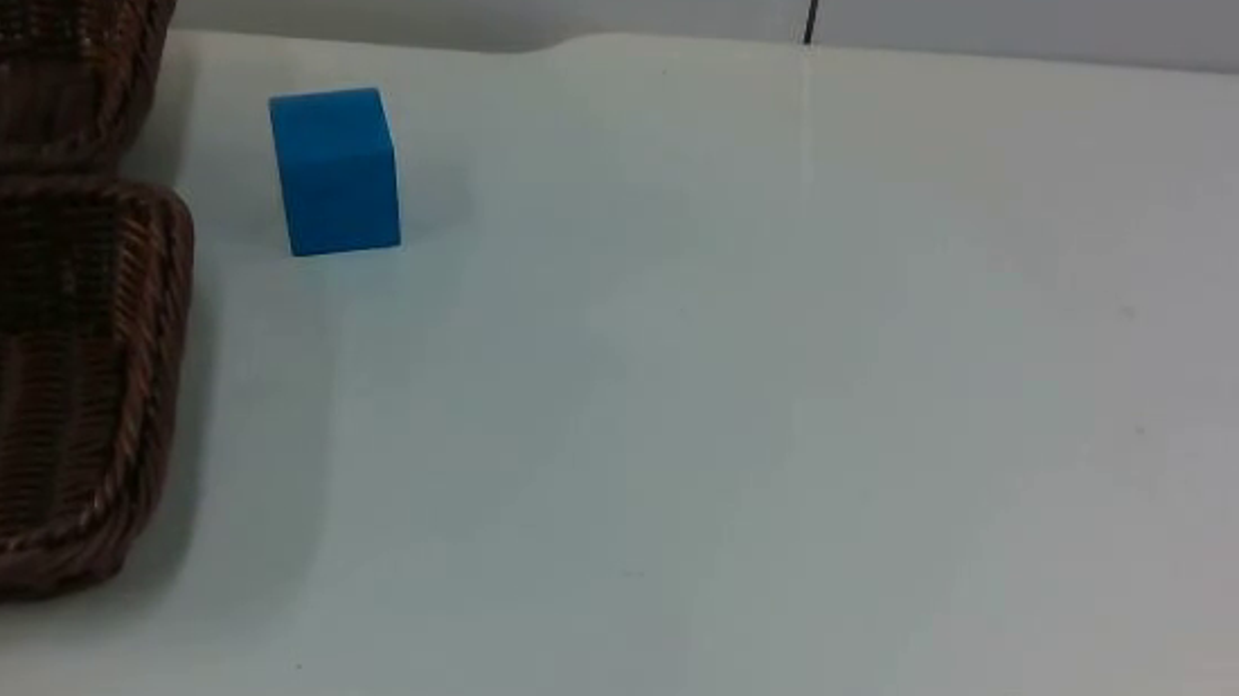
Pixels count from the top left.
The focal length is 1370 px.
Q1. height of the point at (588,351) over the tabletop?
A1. 0 mm

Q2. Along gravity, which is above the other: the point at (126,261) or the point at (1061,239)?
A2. the point at (126,261)

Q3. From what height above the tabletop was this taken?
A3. 384 mm

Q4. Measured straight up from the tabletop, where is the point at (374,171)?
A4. 42 mm

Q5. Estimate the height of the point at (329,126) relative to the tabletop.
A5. 51 mm

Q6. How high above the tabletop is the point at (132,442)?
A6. 61 mm

